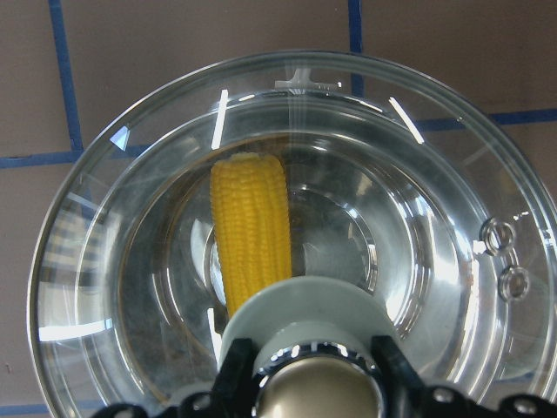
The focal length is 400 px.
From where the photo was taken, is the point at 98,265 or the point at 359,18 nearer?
the point at 98,265

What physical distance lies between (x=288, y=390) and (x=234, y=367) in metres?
0.02

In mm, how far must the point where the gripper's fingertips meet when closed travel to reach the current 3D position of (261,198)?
116

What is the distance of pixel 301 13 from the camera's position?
1.048 ft

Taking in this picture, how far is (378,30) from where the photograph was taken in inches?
12.61

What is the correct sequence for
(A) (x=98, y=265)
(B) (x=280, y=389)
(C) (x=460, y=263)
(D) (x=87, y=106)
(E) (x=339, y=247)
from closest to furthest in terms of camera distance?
1. (B) (x=280, y=389)
2. (A) (x=98, y=265)
3. (C) (x=460, y=263)
4. (E) (x=339, y=247)
5. (D) (x=87, y=106)

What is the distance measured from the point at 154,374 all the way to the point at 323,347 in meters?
0.16

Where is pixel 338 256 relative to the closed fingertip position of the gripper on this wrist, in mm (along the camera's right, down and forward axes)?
(31, -22, 145)

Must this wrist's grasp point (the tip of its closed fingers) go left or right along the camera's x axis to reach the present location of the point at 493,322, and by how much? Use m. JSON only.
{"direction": "right", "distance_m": 0.104}

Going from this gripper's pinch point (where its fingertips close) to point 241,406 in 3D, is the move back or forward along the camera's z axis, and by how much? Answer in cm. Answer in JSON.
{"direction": "back", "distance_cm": 3.4}

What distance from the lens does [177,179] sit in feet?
0.73

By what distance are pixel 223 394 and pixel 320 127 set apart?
0.14 metres

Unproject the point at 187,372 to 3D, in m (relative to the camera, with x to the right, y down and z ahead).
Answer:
(-0.064, 0.110, 0.266)

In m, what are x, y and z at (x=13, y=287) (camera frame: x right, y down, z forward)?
(-0.248, 0.075, 0.367)

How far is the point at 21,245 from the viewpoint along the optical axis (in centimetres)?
36.0

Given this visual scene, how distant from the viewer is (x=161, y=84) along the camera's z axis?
0.33 metres

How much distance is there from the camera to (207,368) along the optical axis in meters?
0.27

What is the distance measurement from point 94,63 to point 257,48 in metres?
0.14

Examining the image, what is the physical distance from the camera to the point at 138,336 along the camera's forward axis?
0.800 feet

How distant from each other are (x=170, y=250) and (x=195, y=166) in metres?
0.07

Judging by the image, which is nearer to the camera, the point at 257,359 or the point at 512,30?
the point at 257,359

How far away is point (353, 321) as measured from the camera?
146 mm

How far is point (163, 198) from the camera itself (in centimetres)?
22.6

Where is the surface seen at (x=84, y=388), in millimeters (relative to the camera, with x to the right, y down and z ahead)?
(-98, 90, 198)

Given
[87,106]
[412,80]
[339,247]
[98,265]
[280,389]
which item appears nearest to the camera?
[280,389]

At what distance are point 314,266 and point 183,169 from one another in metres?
0.13

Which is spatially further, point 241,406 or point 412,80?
point 412,80
